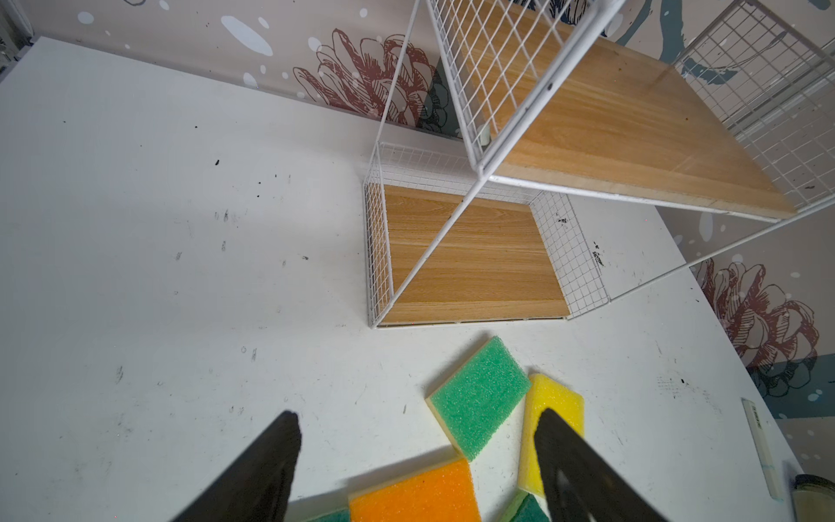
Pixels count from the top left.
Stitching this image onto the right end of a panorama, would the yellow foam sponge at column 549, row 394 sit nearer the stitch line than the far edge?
no
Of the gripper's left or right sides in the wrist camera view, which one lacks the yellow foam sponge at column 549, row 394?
left
